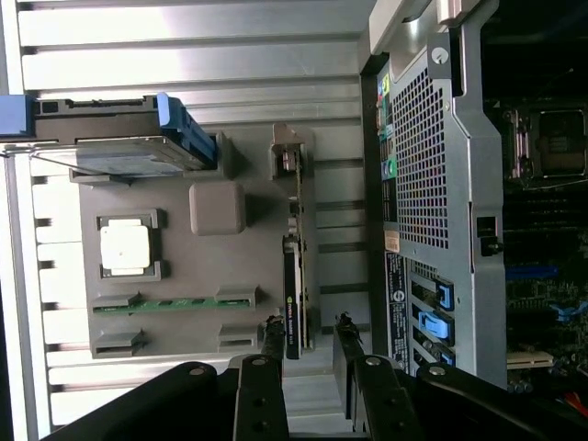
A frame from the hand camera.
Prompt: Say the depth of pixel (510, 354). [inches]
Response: ~13.0 inches

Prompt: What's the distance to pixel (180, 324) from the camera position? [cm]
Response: ~33.9 centimetres

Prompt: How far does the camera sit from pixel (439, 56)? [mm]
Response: ~190 millimetres

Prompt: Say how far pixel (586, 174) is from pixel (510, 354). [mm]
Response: ~180 millimetres

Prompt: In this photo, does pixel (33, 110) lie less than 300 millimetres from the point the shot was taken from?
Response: Yes

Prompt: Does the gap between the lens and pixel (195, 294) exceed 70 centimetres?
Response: No

